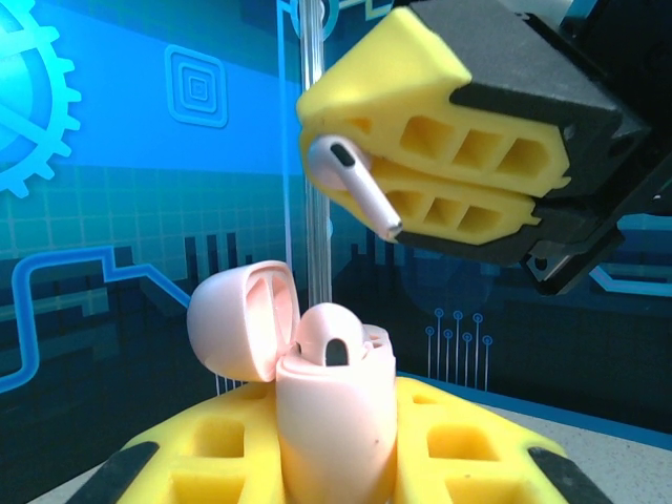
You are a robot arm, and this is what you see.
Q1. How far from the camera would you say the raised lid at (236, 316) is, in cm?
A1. 6.9 centimetres.

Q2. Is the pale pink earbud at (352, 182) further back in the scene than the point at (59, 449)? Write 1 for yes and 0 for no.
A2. 0

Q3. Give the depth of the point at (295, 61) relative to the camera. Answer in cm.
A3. Around 84.4 centimetres.

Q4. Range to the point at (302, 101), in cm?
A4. Looks like 10.1 centimetres.

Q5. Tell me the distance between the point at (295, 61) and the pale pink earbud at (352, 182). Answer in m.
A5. Around 0.845 metres.

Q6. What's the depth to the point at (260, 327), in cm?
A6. About 7.3 centimetres from the camera.

